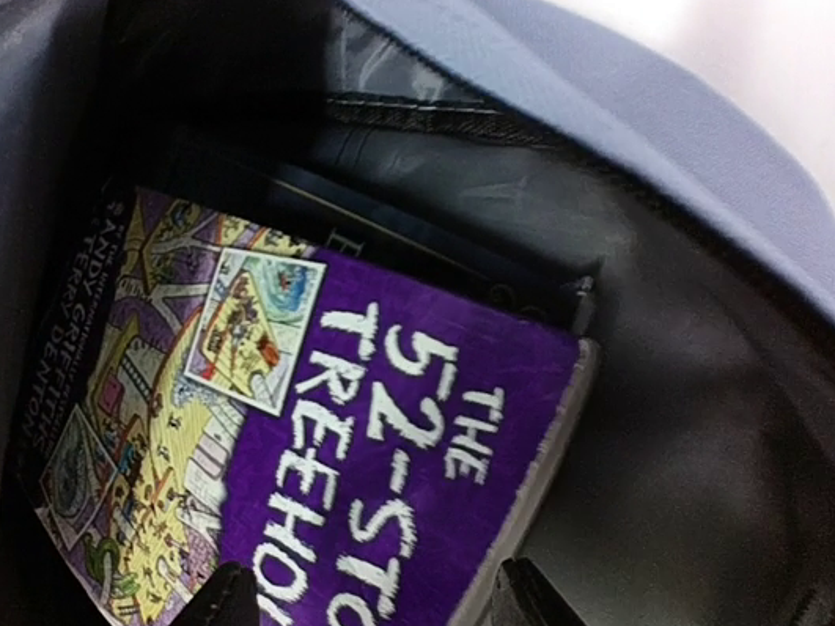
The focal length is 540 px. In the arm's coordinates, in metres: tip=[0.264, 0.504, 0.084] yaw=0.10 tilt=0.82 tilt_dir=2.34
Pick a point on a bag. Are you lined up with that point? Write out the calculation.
Bag: at (714, 530)
Going straight down, the gripper lands at: (428, 562)
Offset right in the picture ≈ 0.058 m
Offset up in the picture ≈ -0.001 m
Picture right, in the arm's axes = (cos(yaw), sin(yaw)) = (cos(0.10), sin(0.10)) = (0.995, 0.100)
Picture up, in the arm's axes = (-sin(yaw), cos(yaw)) = (-0.100, 0.995)
Move = offset right · picture right + offset up · picture up = 0.058 · (0.995, 0.100) + (-0.001) · (-0.100, 0.995) = (0.058, 0.005) m
New position = tip + move = (0.264, 0.504) + (0.058, 0.005) = (0.322, 0.509) m
Length of the move = √(0.058² + 0.005²) = 0.058 m
Lined up (within 0.02 m)? 0.058 ≥ 0.02, so no
